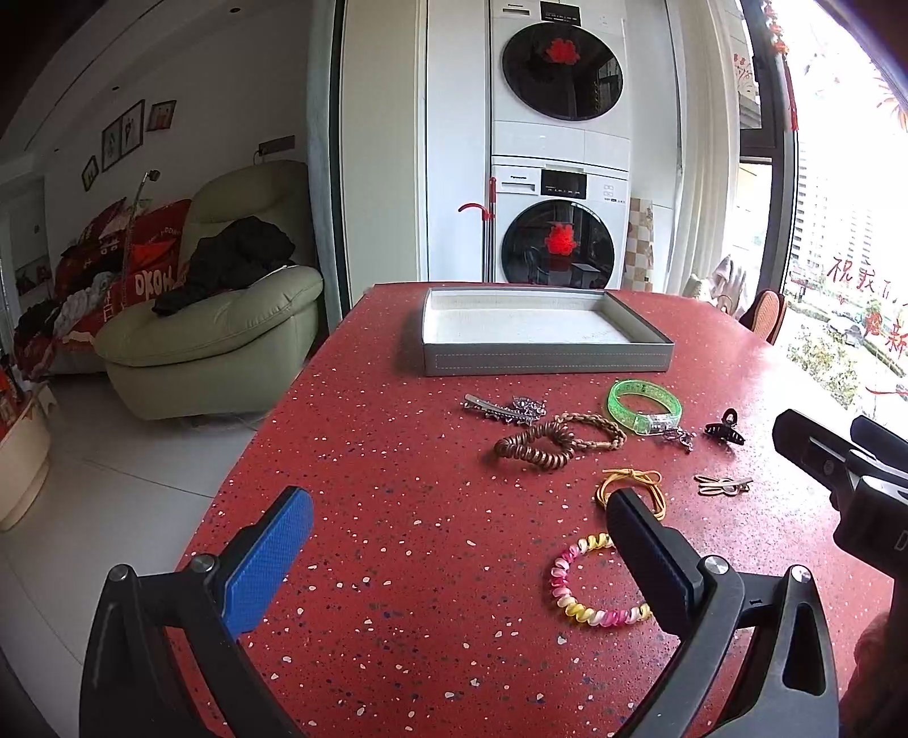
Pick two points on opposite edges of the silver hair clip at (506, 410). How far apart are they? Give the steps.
Physical size ≈ 7.1 cm
Edges: (464, 409), (546, 411)
Apparent size = sqrt((546 - 464)^2 + (411 - 409)^2) = 82 px
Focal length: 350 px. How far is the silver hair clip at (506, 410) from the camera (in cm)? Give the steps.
Depth = focal length * physical size / apparent size = 350 * 7.1 / 82 = 30.3 cm
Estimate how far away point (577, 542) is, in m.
0.181
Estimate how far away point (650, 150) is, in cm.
118.9
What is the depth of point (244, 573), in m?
0.063
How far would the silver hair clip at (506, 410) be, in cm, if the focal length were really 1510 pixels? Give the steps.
Depth = focal length * physical size / apparent size = 1510 * 7.1 / 82 = 130.7 cm
